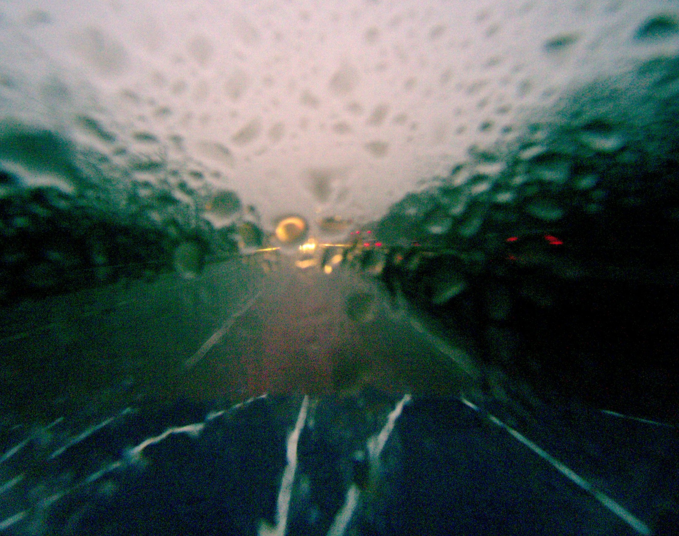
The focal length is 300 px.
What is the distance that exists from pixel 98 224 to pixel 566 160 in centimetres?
7193

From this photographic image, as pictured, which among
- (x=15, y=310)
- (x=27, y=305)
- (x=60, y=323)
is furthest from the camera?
(x=27, y=305)

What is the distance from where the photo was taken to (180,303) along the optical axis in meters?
8.60

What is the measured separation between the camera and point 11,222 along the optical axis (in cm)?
2384

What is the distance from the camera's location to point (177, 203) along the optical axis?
53858 millimetres

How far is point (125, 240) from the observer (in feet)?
137

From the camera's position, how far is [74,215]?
32490 millimetres

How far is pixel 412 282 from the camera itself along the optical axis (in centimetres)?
1008

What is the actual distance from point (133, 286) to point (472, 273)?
44.2ft

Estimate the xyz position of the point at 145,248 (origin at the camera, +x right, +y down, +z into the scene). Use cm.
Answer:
(-3809, -380, 5427)

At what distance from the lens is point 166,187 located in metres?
52.7

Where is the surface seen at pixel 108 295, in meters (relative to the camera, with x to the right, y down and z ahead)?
(-8.82, 1.04, 10.50)

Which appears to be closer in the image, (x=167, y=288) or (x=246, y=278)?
(x=167, y=288)

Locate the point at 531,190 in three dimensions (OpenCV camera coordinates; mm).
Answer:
(28637, -11934, 47640)

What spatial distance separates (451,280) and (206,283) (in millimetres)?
10283

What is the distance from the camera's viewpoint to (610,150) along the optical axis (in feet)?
139

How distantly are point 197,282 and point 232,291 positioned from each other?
14.2ft

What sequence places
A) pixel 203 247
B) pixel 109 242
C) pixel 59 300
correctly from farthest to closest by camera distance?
pixel 203 247, pixel 109 242, pixel 59 300

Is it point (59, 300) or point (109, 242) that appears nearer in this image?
point (59, 300)

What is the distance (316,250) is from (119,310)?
6.90m

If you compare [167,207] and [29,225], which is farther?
[167,207]

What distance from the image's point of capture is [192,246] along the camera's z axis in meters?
56.4

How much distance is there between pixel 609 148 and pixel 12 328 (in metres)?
58.9
